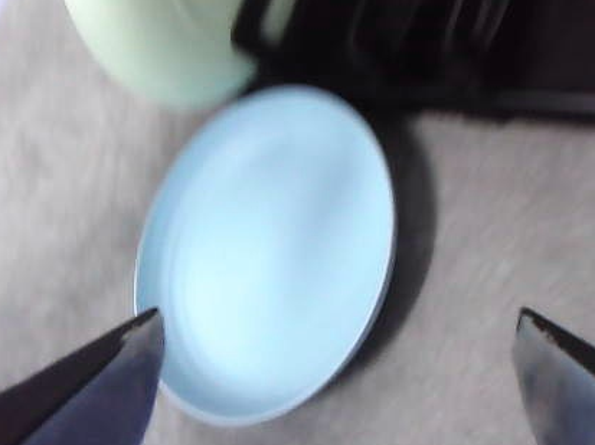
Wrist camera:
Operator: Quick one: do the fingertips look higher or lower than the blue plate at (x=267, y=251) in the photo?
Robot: lower
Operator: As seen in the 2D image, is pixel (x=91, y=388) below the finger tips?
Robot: yes
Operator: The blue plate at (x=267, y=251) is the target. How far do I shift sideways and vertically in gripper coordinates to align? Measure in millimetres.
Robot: left: 46mm, down: 104mm
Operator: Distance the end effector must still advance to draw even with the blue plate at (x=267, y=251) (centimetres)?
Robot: about 25cm
